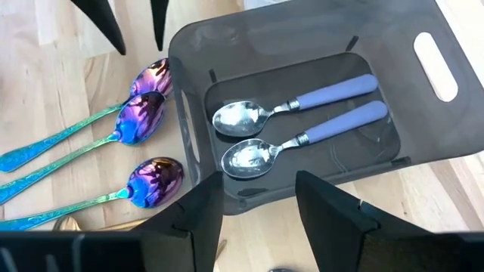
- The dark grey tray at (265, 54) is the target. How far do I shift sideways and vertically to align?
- 1.3 cm right and 4.8 cm up.
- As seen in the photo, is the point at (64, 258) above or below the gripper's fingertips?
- The point at (64, 258) appears below the gripper's fingertips in the photo.
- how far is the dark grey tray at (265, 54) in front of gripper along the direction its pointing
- Approx. 15.1 cm.
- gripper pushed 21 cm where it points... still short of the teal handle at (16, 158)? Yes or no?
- no
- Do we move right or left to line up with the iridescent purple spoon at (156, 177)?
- Going by the photo, left.
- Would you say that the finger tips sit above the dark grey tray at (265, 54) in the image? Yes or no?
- No.
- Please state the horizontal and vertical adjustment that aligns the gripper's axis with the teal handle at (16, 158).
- It's 23.1 cm left and 4.8 cm down in the gripper's frame.
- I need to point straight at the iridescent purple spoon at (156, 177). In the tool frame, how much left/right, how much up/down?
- It's 8.2 cm left and 5.1 cm down.
